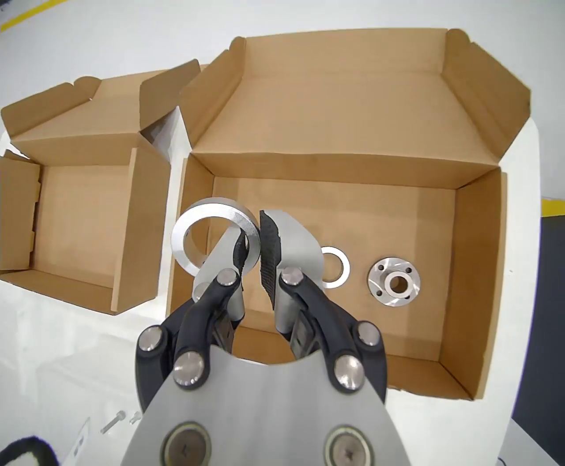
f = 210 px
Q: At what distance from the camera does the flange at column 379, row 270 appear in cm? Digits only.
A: 24.7
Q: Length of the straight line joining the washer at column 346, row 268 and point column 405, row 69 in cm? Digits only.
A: 30.6
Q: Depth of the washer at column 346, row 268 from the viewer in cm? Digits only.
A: 24.7
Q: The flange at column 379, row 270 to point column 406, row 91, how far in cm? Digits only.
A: 23.9
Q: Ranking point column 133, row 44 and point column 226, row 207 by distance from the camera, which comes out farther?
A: point column 133, row 44
